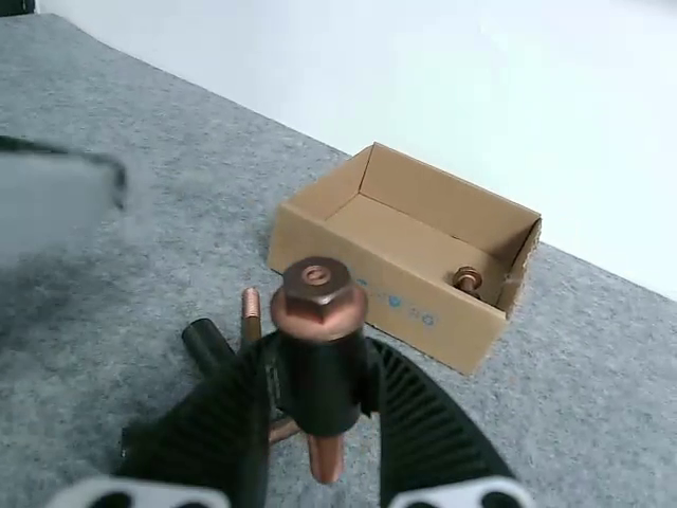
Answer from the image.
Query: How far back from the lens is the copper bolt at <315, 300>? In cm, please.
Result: 9.1 centimeters
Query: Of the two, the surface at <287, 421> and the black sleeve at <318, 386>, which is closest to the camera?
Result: the black sleeve at <318, 386>
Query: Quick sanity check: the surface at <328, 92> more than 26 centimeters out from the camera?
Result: yes
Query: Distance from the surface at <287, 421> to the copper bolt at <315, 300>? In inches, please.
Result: 5.9 inches
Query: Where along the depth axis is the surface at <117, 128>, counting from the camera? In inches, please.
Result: 16.9 inches
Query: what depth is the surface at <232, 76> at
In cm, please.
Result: 53.0 centimeters
